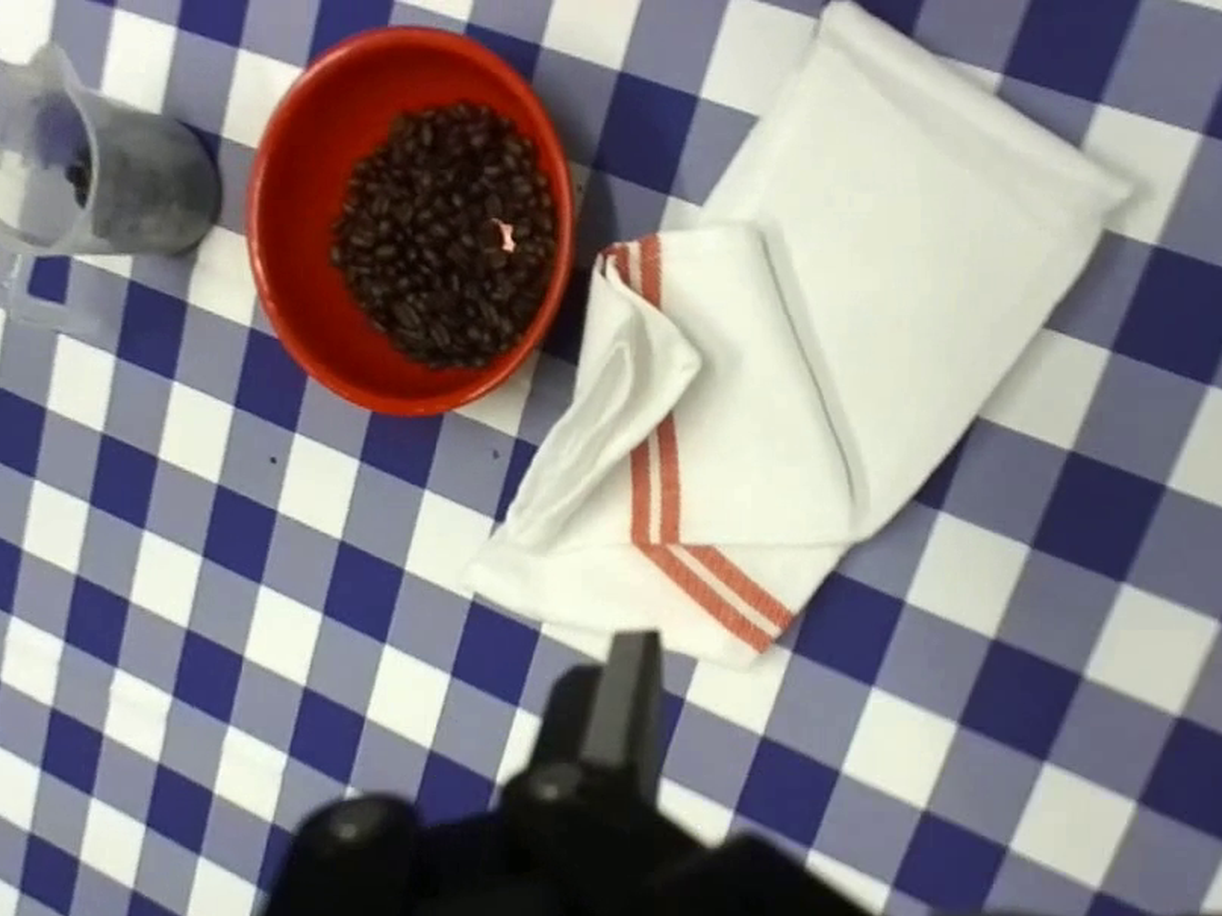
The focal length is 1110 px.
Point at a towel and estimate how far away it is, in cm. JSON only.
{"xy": [932, 258], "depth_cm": 46.2}
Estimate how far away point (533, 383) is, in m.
0.53
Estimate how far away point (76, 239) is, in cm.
50.0
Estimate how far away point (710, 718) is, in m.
0.53
